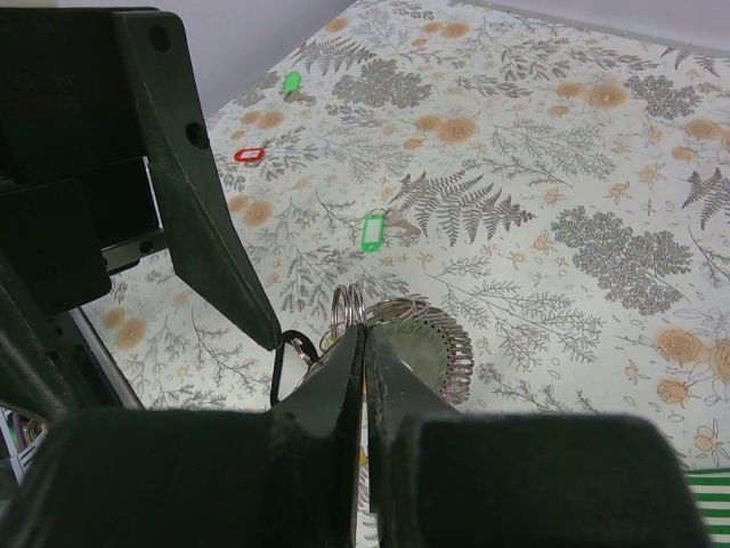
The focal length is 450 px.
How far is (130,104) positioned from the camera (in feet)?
0.53

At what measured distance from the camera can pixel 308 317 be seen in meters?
0.45

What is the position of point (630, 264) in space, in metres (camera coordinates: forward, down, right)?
(0.395, -0.013, 0.233)

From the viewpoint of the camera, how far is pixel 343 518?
0.224 ft

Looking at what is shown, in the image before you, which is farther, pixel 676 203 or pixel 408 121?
pixel 408 121

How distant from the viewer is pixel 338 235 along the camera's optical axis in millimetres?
502

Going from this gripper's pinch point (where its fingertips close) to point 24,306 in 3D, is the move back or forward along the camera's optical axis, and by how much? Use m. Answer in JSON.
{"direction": "back", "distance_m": 0.035}

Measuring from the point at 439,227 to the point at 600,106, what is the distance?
0.783ft

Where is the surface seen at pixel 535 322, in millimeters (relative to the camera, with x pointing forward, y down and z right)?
(390, 38, 146)

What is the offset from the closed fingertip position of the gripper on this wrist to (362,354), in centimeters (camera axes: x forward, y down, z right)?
(-3.3, 0.1, -0.1)

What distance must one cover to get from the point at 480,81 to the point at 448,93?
0.142ft

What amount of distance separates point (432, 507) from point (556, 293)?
1.320 ft

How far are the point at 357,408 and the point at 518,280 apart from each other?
36.3cm

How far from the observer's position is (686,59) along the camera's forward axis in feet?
1.67

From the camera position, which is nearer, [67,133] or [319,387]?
[319,387]

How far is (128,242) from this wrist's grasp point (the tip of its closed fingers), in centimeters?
11.4

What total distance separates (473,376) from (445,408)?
313 millimetres

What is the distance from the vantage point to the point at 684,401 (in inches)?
12.92

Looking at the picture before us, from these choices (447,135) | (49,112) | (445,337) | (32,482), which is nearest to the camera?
(32,482)

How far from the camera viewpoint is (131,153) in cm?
17.0

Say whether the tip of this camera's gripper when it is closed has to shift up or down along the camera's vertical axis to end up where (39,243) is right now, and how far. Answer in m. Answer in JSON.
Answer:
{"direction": "up", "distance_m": 0.031}

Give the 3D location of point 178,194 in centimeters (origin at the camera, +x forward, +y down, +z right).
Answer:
(16.0, -3.0, -6.8)

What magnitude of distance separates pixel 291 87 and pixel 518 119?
1.152ft

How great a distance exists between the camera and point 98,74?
15.2 cm

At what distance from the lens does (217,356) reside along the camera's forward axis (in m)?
0.46

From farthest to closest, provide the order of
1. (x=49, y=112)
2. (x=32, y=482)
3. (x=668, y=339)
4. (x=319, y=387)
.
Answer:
(x=668, y=339), (x=49, y=112), (x=319, y=387), (x=32, y=482)

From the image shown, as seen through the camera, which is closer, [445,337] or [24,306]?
[24,306]
